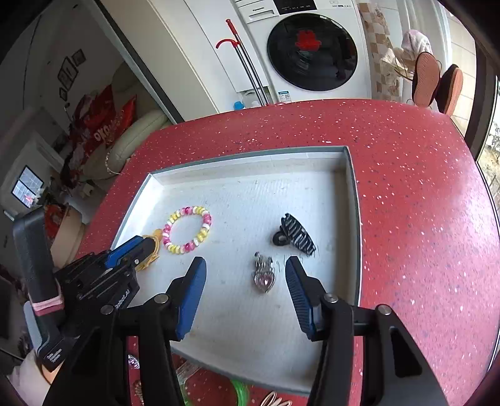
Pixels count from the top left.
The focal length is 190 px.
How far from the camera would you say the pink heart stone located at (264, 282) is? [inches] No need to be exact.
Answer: Around 6 inches
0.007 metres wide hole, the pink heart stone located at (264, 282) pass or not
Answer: No
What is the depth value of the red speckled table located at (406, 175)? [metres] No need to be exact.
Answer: Around 0.15 metres
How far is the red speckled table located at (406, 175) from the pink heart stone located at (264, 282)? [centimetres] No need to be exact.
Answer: Around 19 centimetres
